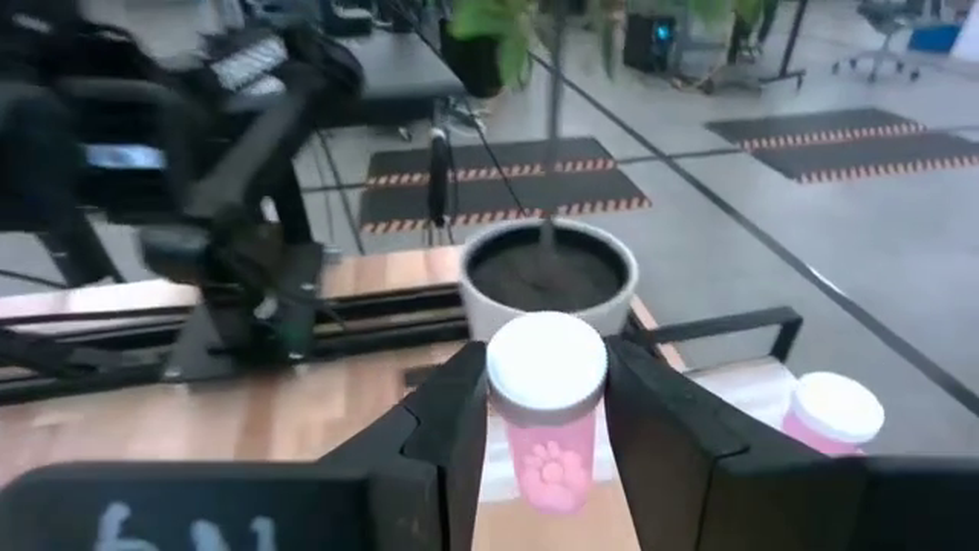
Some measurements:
1. Against the white cap near (837,407), is the pink medicine bottle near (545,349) positioned right or left in this shot?
left
2. Is the pink medicine bottle too wide for gripper fingers that max out at 40 millimeters? Write 1 for yes and 0 for no.
0
3. Which way does the white cap near (837,407) need to move relative to the camera to reach the pink medicine bottle, farther or closer?
closer
